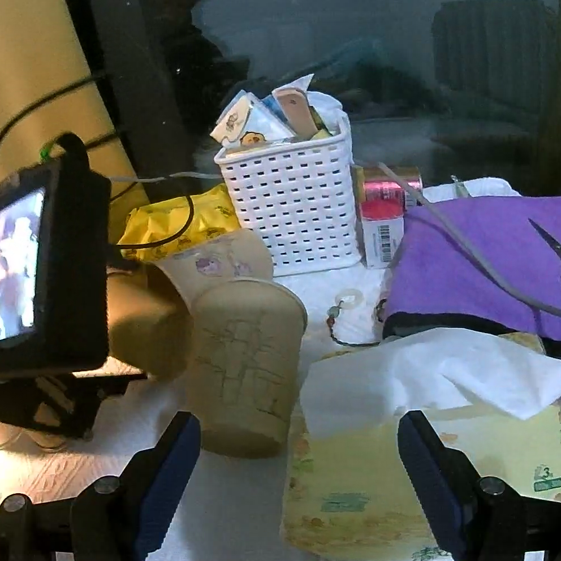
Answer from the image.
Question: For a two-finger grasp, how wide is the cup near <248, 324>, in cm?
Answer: 5.6 centimeters.

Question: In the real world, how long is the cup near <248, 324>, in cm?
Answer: 9.6 centimeters.

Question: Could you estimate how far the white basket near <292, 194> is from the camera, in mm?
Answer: 251 millimeters.

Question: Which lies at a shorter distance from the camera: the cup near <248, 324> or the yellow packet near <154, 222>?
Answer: The cup.

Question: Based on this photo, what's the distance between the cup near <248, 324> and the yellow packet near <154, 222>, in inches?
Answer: 7.3 inches.

